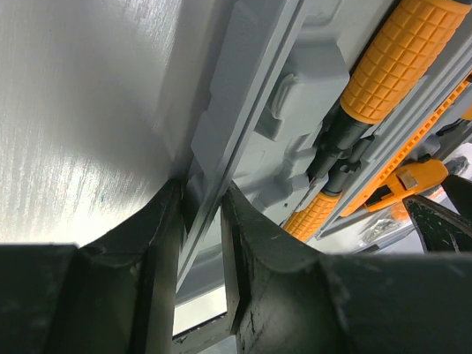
How far is the orange-handled screwdriver near (405,49) from my fingertips? Give it in metres. Answer in a sentence.
=> The Euclidean distance from the gripper fingertips to the orange-handled screwdriver near (405,49) is 0.094 m.
